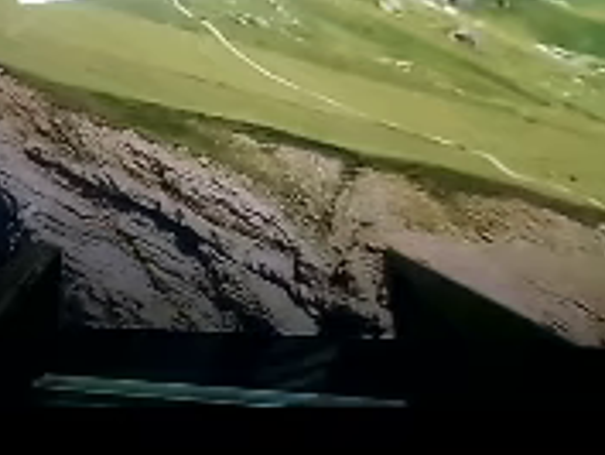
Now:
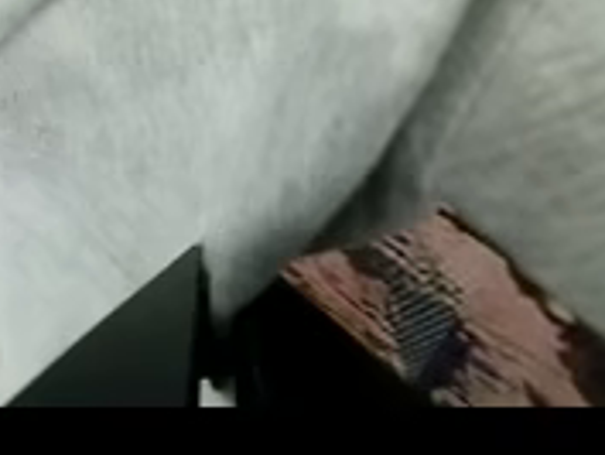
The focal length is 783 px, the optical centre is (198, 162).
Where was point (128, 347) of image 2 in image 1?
on the gripper
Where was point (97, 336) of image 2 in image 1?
on the gripper
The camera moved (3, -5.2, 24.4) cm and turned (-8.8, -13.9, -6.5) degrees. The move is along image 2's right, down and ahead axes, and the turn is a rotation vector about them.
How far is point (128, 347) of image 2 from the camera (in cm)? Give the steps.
Same point in image 1: it moves with the camera, so can't triangulate
Depth ≈ 11.3 cm
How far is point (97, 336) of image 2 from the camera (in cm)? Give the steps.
Same point in image 1: it moves with the camera, so can't triangulate
Depth ≈ 11.5 cm
